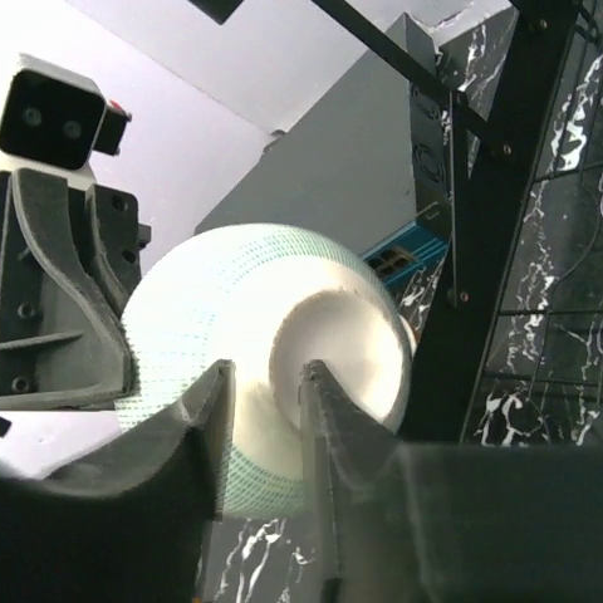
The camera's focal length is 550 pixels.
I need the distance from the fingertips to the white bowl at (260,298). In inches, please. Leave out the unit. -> 0.9
